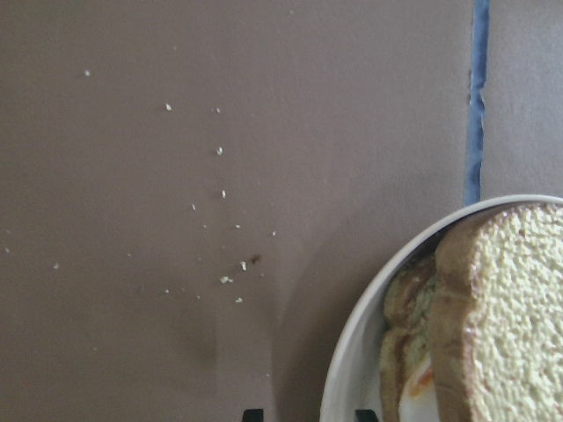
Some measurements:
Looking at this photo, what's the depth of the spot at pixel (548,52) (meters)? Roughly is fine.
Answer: 0.22 meters.
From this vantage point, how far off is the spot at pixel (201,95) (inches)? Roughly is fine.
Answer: 7 inches.
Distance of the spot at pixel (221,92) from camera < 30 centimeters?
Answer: Yes.
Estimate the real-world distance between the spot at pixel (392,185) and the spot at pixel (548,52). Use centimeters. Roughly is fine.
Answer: 12 centimeters.
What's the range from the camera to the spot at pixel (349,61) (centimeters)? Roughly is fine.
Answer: 19 centimeters.
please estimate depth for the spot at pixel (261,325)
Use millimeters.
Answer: 183 millimeters.
